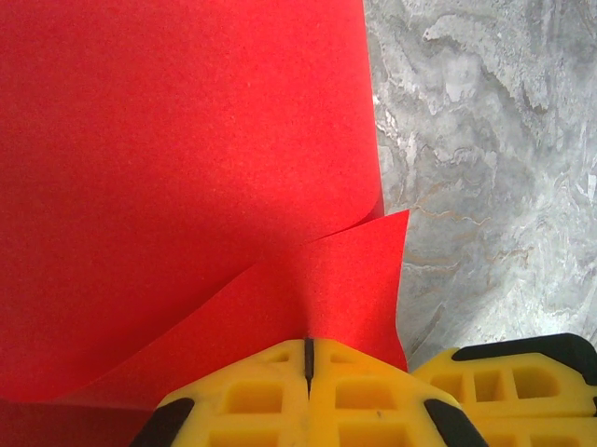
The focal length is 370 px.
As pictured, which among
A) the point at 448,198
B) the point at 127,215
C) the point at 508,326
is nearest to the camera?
the point at 127,215

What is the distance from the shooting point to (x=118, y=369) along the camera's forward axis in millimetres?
63

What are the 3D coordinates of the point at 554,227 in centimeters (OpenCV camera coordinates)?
(16.3, 0.2, 23.5)

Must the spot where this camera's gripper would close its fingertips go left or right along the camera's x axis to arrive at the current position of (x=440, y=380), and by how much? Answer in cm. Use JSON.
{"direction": "right", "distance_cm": 4.3}

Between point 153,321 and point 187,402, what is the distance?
15 mm

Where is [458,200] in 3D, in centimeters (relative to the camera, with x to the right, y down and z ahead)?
(5.9, -0.9, 13.9)

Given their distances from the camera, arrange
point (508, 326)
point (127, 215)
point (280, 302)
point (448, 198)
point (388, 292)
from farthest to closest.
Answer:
1. point (508, 326)
2. point (448, 198)
3. point (388, 292)
4. point (280, 302)
5. point (127, 215)

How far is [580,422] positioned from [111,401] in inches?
4.19

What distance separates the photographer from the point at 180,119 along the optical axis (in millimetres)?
63

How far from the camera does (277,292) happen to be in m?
0.083

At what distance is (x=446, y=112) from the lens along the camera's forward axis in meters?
0.121

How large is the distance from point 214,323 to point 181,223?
0.022 meters

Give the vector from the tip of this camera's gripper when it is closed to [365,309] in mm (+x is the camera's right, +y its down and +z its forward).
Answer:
(16, -10, 12)

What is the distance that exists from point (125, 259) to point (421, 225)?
0.094 meters

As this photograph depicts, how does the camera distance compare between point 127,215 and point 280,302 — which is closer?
point 127,215

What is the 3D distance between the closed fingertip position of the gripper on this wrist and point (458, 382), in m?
0.054

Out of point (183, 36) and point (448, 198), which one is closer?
point (183, 36)

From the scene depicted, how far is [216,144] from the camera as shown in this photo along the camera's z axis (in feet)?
0.223

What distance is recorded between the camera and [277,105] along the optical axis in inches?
2.94

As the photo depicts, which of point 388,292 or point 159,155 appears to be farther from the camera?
point 388,292

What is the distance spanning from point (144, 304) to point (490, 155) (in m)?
0.143

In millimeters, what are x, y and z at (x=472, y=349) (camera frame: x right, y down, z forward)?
(56, 41, 120)

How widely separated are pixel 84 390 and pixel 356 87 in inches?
3.30

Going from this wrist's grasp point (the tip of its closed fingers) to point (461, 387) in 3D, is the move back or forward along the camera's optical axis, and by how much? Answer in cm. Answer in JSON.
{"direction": "forward", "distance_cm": 1.9}

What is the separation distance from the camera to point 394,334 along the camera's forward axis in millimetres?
119

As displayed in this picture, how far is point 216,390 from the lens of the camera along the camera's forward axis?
0.066 meters

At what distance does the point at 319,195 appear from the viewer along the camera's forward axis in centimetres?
8.6
